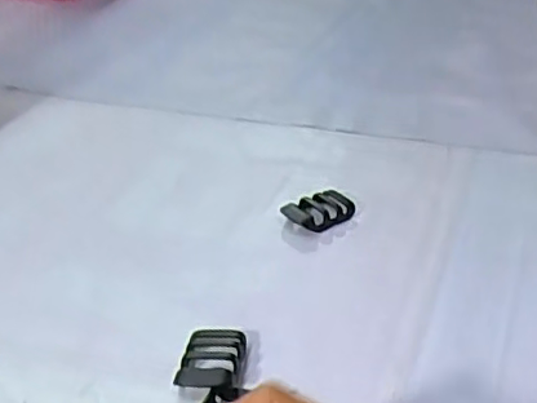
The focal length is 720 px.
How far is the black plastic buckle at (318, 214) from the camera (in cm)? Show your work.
Edge pixels: (291, 222), (350, 199)
Actual span ~ 3.5 cm
Apparent span = sqrt((350 - 291)**2 + (222 - 199)**2) = 63 px
Distance from the camera = focal length * actual span / apparent span = 720 * 3.5 / 63 = 40.0 cm
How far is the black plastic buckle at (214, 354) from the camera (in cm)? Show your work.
Edge pixels: (181, 358), (247, 358)
Actual span ~ 2.8 cm
Apparent span = 247 - 181 = 66 px
Distance from the camera = focal length * actual span / apparent span = 720 * 2.8 / 66 = 30.5 cm
